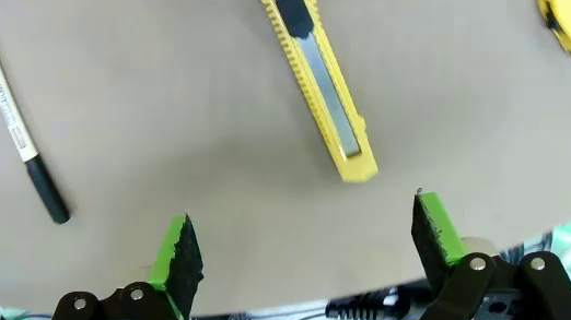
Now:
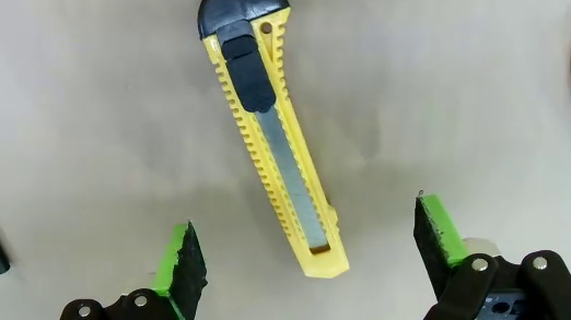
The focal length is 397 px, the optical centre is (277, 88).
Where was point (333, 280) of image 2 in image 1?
[365, 184]
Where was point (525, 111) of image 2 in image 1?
[503, 34]
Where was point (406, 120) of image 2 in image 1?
[411, 43]
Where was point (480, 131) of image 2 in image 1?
[469, 50]
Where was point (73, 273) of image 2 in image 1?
[136, 212]
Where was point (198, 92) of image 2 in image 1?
[250, 30]
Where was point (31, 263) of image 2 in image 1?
[93, 210]
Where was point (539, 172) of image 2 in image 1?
[522, 85]
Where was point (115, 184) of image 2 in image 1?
[180, 116]
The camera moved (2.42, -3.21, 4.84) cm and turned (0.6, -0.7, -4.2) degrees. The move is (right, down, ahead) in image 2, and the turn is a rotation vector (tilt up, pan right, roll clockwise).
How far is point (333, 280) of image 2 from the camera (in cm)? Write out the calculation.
In image 1: (365, 184)
Lens distortion: too large to triangulate
Estimated depth: about 19.0 cm
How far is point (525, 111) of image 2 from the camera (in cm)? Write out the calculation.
In image 1: (503, 34)
Lens distortion: too large to triangulate
Estimated depth: about 16.6 cm
